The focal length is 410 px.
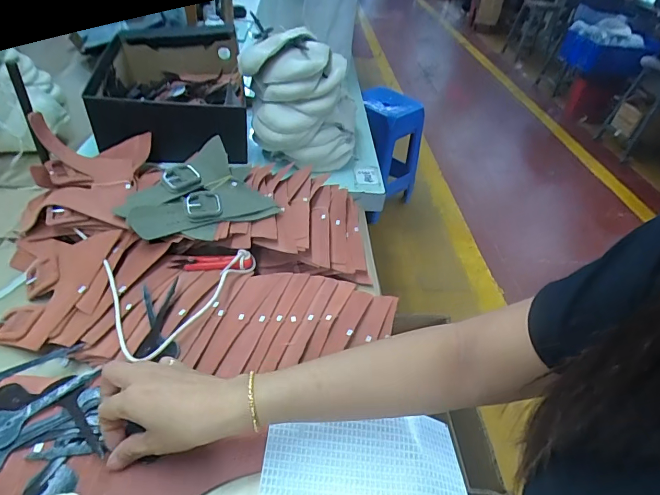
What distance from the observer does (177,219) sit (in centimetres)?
53.4

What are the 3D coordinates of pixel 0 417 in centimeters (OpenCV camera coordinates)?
(-29.1, 15.0, 36.5)

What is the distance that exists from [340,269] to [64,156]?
400 mm

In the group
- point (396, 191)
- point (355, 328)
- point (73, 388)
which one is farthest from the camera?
point (396, 191)

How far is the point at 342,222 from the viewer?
0.62 m

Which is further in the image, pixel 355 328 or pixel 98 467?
pixel 355 328

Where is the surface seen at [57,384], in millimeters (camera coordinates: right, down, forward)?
(-265, 132, 400)

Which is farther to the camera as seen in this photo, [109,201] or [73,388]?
[109,201]

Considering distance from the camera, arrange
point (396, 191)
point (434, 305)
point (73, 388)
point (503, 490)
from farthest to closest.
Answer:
point (396, 191)
point (434, 305)
point (503, 490)
point (73, 388)

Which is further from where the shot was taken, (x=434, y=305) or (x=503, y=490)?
(x=434, y=305)

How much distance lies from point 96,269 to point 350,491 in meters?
0.37

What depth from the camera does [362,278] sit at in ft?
1.89

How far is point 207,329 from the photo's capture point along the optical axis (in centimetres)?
46.0

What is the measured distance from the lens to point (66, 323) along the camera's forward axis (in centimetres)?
45.3

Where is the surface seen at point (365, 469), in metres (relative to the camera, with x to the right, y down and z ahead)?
(0.034, 0.213, 0.397)

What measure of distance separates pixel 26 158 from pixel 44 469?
22.58 inches

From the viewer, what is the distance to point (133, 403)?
336mm

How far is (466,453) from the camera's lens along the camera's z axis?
0.61 m

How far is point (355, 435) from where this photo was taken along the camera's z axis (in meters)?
0.41

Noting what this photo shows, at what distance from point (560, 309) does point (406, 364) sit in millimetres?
131

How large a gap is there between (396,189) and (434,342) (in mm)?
1596

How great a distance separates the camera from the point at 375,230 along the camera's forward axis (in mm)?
1866

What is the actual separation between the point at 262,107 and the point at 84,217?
32.0 centimetres
